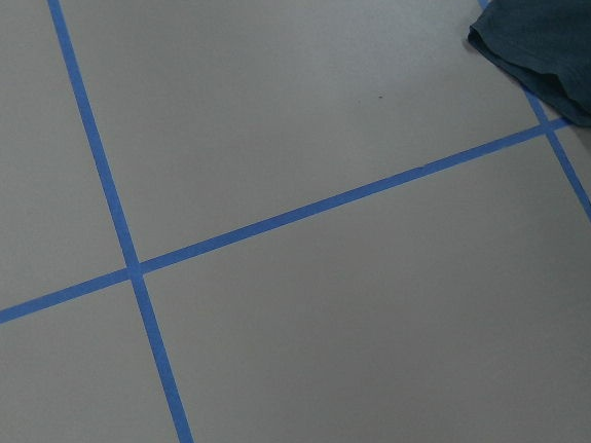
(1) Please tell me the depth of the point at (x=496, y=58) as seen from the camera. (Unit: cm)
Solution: Approximately 46.9 centimetres.
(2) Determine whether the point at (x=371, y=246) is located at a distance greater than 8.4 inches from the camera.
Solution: Yes.
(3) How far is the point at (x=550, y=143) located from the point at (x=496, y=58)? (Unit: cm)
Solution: Approximately 9.9 centimetres.
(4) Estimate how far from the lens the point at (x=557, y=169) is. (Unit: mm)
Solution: Approximately 452 millimetres.
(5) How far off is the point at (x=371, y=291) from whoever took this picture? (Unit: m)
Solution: Approximately 0.413 metres.
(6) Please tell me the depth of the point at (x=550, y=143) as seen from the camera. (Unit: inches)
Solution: Approximately 18.0 inches.
